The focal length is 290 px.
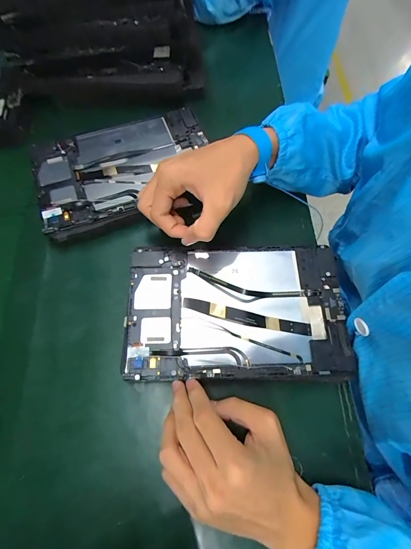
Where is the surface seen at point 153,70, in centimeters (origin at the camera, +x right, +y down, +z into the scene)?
(-7.8, -30.9, 44.4)

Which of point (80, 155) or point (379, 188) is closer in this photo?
point (379, 188)

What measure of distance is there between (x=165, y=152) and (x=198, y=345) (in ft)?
0.89

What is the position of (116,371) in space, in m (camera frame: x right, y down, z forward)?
(-0.099, 0.108, 0.326)

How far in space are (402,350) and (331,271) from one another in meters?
0.13

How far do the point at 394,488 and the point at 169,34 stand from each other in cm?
65.7

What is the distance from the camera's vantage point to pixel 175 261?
0.35 m

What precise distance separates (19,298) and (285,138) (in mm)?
359

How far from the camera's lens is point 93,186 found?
0.39 m

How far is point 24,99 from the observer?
0.45 meters

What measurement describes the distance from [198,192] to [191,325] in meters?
0.14

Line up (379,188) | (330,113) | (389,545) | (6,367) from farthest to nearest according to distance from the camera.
1. (330,113)
2. (6,367)
3. (379,188)
4. (389,545)

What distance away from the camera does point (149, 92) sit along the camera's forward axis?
0.44m

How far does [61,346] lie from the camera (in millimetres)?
333

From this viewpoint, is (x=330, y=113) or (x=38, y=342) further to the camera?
(x=330, y=113)

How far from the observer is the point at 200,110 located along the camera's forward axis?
1.610 feet

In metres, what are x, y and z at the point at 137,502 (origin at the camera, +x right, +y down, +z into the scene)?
(-0.063, 0.211, 0.272)

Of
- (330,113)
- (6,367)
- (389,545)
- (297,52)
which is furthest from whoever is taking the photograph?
(297,52)

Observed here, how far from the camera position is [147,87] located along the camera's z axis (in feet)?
1.43

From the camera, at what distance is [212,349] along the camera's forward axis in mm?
314

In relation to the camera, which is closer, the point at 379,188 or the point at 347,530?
the point at 347,530

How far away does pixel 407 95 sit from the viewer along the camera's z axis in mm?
244

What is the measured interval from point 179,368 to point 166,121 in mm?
349
